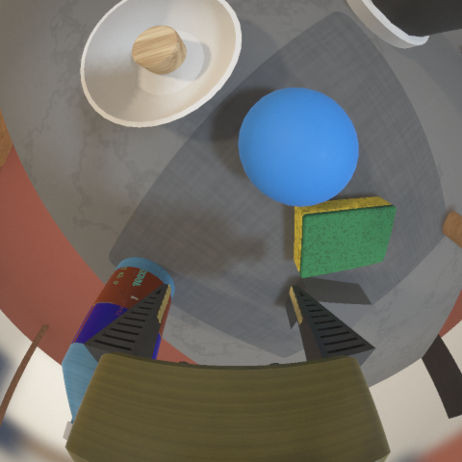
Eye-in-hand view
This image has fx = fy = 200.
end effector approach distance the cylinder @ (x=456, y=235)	0.7 inches
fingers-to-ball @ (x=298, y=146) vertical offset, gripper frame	3.7 inches up
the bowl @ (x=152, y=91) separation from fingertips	5.8 inches
